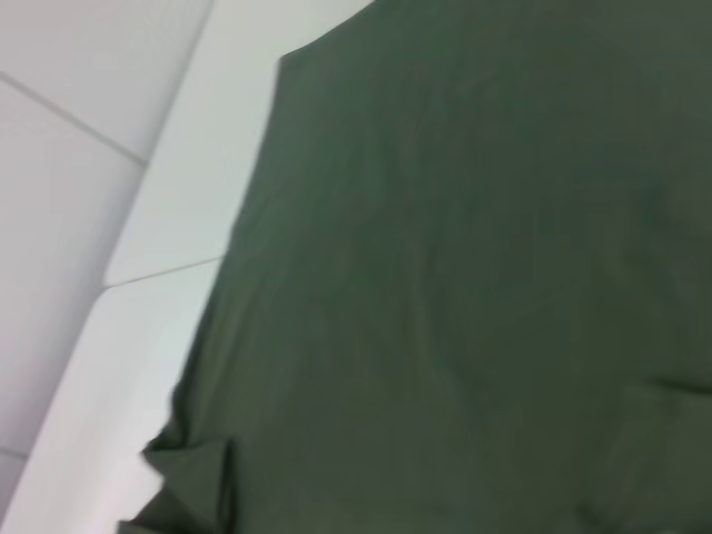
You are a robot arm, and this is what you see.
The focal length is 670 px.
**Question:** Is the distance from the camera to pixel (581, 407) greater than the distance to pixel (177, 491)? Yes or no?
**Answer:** No.

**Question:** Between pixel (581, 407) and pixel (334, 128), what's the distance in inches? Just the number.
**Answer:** 14.1

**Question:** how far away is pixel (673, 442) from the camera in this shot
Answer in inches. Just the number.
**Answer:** 11.4

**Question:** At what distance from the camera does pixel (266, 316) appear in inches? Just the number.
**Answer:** 21.4

